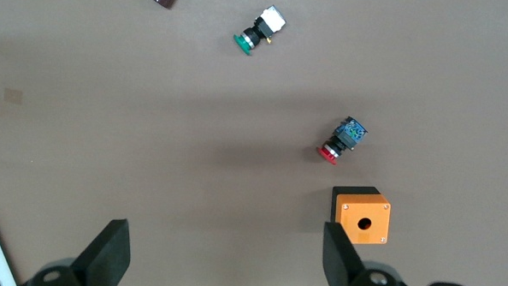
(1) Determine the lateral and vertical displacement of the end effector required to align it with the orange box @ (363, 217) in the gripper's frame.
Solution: Right: 195 millimeters and down: 155 millimeters.
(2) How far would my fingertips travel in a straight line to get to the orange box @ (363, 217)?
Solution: 427 millimeters.
